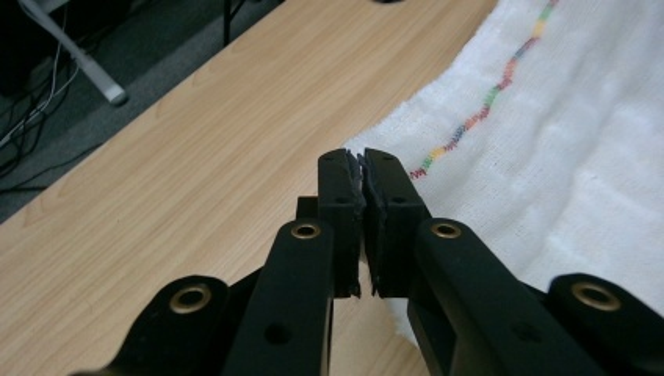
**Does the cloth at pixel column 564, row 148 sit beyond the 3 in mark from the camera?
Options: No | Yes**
Yes

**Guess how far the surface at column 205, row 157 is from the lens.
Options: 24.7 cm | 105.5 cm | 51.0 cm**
24.7 cm

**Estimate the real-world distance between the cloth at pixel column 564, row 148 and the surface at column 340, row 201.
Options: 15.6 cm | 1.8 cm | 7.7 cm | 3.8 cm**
15.6 cm

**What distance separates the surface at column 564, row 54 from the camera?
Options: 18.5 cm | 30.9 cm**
18.5 cm

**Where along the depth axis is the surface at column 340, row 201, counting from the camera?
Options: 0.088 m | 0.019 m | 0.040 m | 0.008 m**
0.088 m

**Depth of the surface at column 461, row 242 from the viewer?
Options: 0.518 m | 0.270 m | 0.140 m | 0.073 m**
0.073 m

